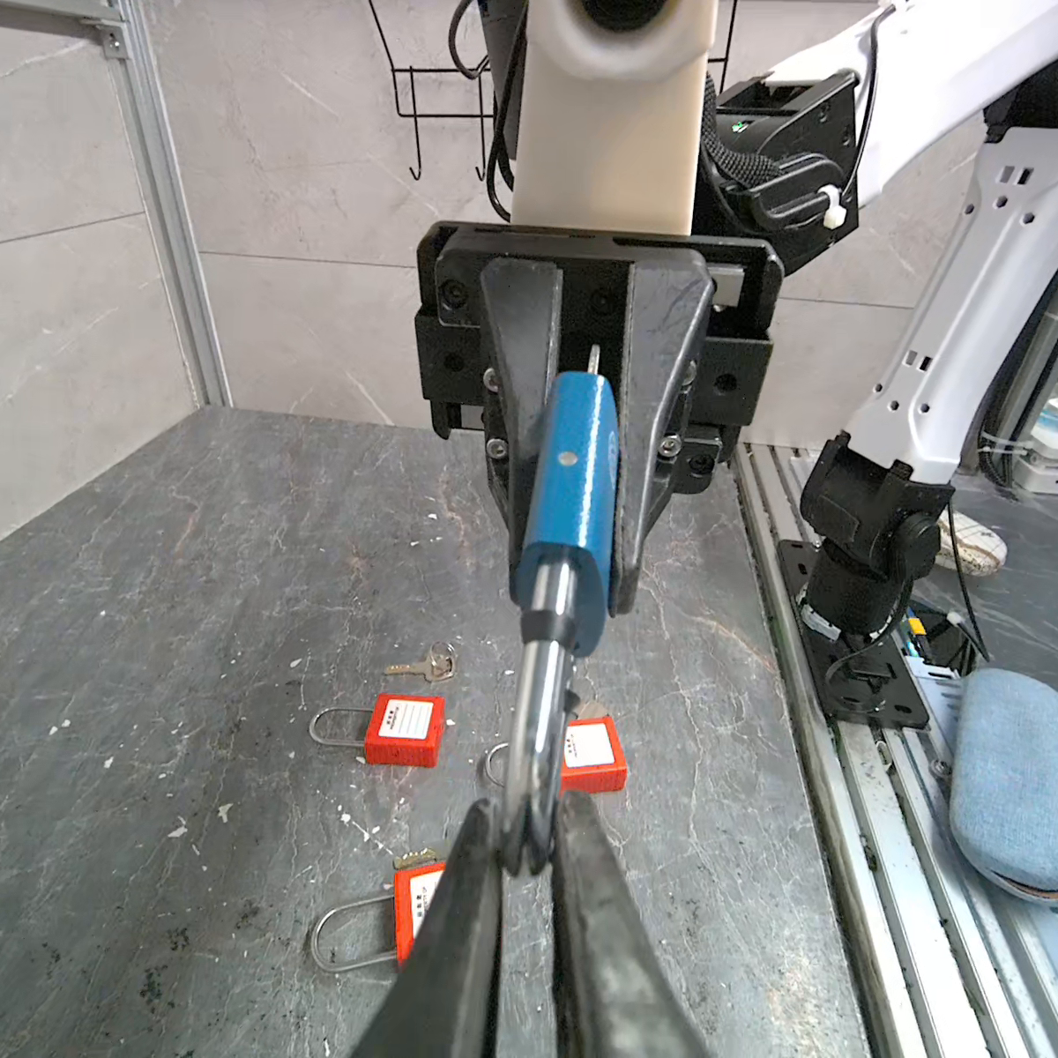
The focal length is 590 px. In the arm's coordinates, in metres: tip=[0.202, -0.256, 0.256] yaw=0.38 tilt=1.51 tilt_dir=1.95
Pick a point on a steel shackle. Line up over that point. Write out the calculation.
Steel shackle: pixel (539, 715)
Going straight down, the gripper lands at: (522, 844)
Offset right in the image ≈ 0.003 m
Offset up in the image ≈ 0.003 m
Image right, in the arm's axes = (cos(yaw), sin(yaw)) = (cos(0.38), sin(0.38)) = (0.929, 0.371)
Image up, in the arm's axes = (-sin(yaw), cos(yaw)) = (-0.371, 0.929)
Move = offset right * image right + offset up * image up = 0.003 * (0.929, 0.371) + 0.003 * (-0.371, 0.929) = (0.002, 0.004) m
Goal = tip + move = (0.202, -0.256) + (0.002, 0.004) = (0.204, -0.252) m
Length of the move = sqrt(0.002^2 + 0.004^2) = 0.004 m
Lined up before the move (within 0.02 m)? 0.004 < 0.02, so yes
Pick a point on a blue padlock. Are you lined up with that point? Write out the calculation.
Blue padlock: pixel (576, 477)
Going straight down, the gripper lands at: (522, 844)
Offset right in the image ≈ 0.009 m
Offset up in the image ≈ 0.026 m
Image right, in the arm's axes = (cos(yaw), sin(yaw)) = (cos(0.38), sin(0.38)) = (0.929, 0.371)
Image up, in the arm's axes = (-sin(yaw), cos(yaw)) = (-0.371, 0.929)
Move = offset right * image right + offset up * image up = 0.009 * (0.929, 0.371) + 0.026 * (-0.371, 0.929) = (-0.001, 0.027) m
Goal = tip + move = (0.202, -0.256) + (-0.001, 0.027) = (0.201, -0.229) m
Length of the move = sqrt((-0.001)^2 + 0.027^2) = 0.027 m
Lined up (within 0.02 m)? 0.027 >= 0.02, so no
